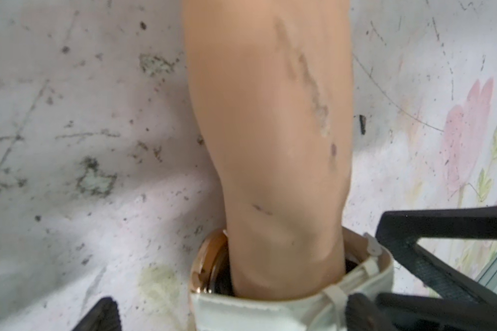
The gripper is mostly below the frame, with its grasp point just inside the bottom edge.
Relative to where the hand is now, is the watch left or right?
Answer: Right.
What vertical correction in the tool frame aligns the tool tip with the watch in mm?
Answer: Down: 7 millimeters.
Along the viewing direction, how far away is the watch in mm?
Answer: 102 millimeters.
